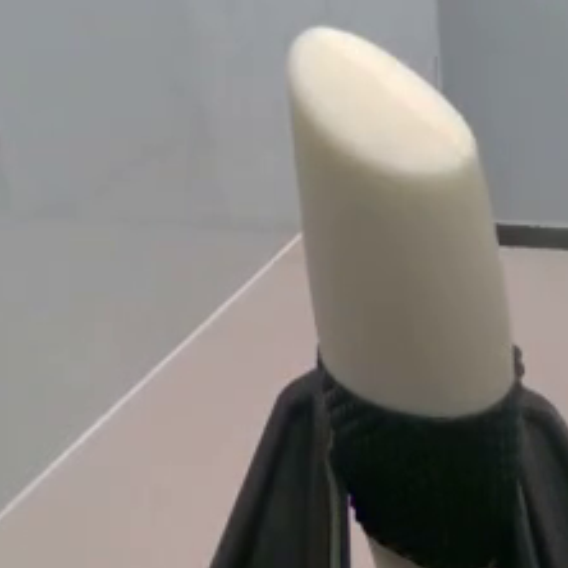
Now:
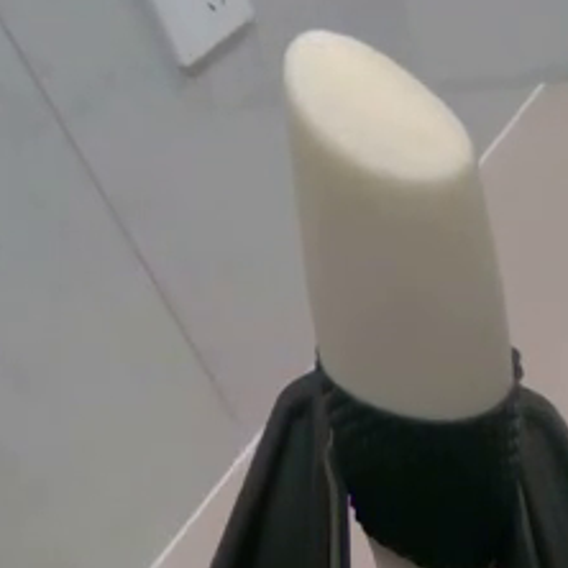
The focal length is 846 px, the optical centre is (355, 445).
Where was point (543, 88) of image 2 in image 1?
[298, 238]
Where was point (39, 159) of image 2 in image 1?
out of view
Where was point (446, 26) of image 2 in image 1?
[203, 171]
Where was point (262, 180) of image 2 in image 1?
out of view
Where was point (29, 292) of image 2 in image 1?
out of view
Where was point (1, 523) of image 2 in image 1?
out of view
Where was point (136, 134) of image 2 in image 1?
out of view
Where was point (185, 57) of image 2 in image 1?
out of view
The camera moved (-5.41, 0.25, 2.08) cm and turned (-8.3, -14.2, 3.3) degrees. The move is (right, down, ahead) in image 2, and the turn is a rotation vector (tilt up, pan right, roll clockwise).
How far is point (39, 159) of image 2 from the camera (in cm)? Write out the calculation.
Same point in image 1: out of view, so can't triangulate
Depth by eye ≈ 53.1 cm
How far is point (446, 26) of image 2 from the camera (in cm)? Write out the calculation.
Same point in image 1: (203, 171)
Lens distortion: small
Corrected for the turn = (203, 171) rotated by (8.3, 14.2, -3.3) degrees = (392, 37)
Disparity in x = 392 - 446 = -54 px
Pixels from centre = 392 - 355 = 37 px
Depth = (focal length × move right - pixels from centre × move ahead) / disparity = (846 × (-5.41) - 37 × 2.08) / (-54) = (-4576.86 - 76.96) / (-54) = -4653.82 / (-54) = 86.2 cm
